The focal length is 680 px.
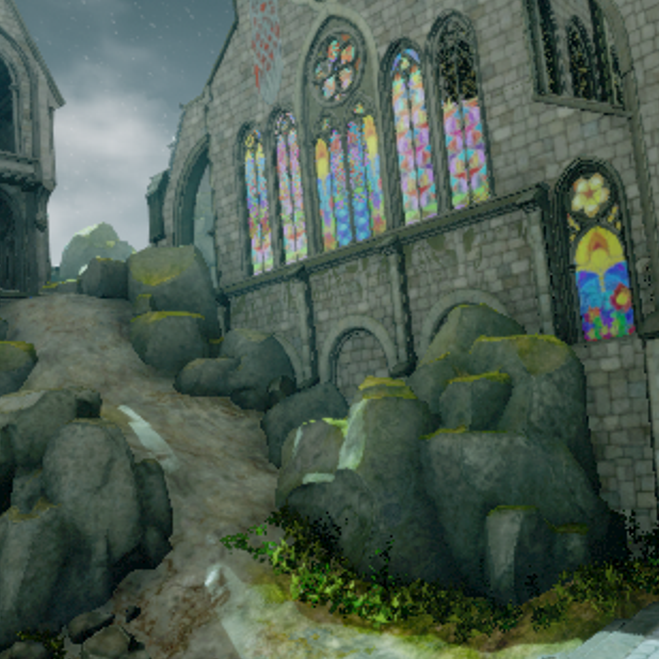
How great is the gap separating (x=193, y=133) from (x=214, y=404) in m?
14.8

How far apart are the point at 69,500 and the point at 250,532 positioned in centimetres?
436

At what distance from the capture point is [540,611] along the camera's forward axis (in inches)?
545

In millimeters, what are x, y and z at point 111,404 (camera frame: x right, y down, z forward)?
(-6821, 2426, 23936)

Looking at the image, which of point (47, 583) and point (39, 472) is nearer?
point (47, 583)

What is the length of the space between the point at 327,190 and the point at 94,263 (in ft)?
39.5

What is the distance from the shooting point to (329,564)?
57.6ft

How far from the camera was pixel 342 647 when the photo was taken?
47.8 ft

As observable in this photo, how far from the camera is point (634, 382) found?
1707cm

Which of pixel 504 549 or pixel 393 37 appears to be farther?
pixel 393 37

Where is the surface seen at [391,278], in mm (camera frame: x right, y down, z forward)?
(2315, -1804, 23700)

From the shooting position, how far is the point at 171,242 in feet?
114

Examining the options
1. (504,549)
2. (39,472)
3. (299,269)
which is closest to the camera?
(504,549)

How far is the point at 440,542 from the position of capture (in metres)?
16.9

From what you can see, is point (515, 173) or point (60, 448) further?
point (515, 173)

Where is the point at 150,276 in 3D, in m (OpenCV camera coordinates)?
(-7.13, -2.25, 30.31)

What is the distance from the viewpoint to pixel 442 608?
50.0 feet

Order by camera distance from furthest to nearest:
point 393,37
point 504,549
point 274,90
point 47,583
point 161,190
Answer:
1. point 161,190
2. point 274,90
3. point 393,37
4. point 47,583
5. point 504,549

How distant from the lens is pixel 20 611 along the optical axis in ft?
52.9

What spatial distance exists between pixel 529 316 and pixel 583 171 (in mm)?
4558

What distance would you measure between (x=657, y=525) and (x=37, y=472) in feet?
49.3

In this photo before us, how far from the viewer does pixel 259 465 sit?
21931 millimetres

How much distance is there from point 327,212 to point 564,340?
1974cm
